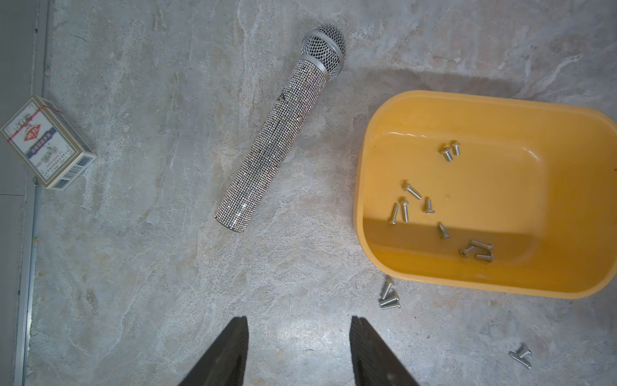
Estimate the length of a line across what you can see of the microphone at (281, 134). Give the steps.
Real span: about 22.1 cm
Opposite edges: (233, 230), (335, 27)
Span in the image = sqrt((335 - 233)^2 + (230 - 27)^2) = 227 px
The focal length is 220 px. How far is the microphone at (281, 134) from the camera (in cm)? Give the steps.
Distance = focal length * real span / span in the image = 220 * 22.1 / 227 = 21.4 cm
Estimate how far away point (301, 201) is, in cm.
26.1
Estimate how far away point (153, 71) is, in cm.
26.5
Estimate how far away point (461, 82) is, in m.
0.259
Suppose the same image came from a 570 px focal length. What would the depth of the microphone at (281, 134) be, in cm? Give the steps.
Distance = focal length * real span / span in the image = 570 * 22.1 / 227 = 55.5 cm
